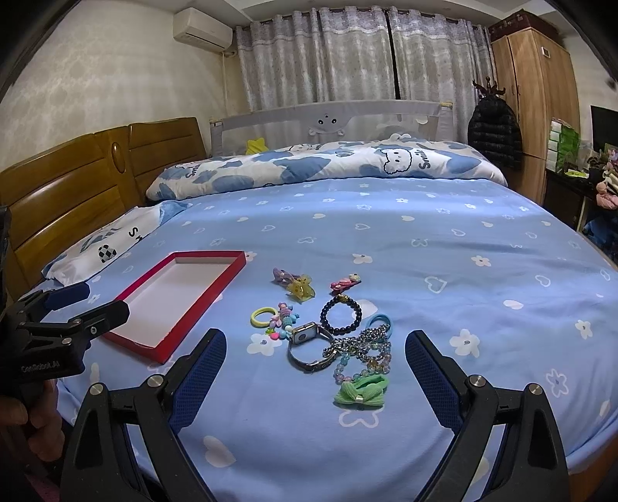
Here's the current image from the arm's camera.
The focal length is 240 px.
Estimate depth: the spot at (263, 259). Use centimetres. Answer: 48.4 cm
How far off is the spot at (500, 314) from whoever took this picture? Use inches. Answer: 9.7 in
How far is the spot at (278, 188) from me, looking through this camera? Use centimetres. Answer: 101.2 cm
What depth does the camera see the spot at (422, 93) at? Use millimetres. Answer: 1691 mm
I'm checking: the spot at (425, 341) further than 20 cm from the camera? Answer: no
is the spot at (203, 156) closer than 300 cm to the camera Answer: yes
